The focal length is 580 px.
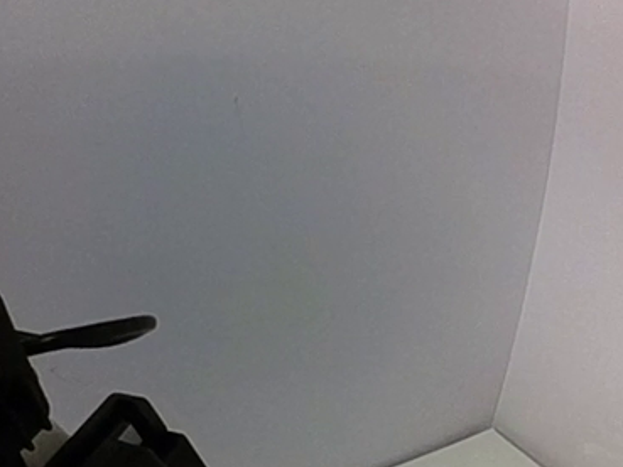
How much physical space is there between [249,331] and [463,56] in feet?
1.119

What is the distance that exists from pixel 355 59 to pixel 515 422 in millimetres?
555

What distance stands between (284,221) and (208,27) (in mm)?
180

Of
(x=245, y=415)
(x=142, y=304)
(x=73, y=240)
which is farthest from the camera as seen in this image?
(x=245, y=415)

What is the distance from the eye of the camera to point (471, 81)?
56.6cm

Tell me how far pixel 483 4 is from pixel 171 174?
0.356 m

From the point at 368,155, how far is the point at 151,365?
0.892 feet

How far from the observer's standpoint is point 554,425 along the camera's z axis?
696mm

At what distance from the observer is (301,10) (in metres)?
0.454

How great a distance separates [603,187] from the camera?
607mm

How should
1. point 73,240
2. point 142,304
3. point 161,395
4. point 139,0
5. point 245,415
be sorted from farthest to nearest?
point 245,415
point 161,395
point 142,304
point 73,240
point 139,0

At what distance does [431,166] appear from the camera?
573mm

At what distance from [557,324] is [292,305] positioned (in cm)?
36.2

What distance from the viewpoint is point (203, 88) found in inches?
17.09

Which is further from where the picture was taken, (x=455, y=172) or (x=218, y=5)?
(x=455, y=172)

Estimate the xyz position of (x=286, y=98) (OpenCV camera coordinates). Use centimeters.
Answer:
(-2.1, -11.2, 47.2)

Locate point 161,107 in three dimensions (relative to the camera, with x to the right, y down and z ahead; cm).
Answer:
(-11.3, -9.7, 42.3)

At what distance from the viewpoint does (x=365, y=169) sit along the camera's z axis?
53.4 centimetres

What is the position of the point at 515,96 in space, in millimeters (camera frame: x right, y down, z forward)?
(226, -153, 606)

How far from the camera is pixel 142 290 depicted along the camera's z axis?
0.460 metres

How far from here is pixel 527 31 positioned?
0.585 m

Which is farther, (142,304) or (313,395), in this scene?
(313,395)

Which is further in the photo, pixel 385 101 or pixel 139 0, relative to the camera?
pixel 385 101
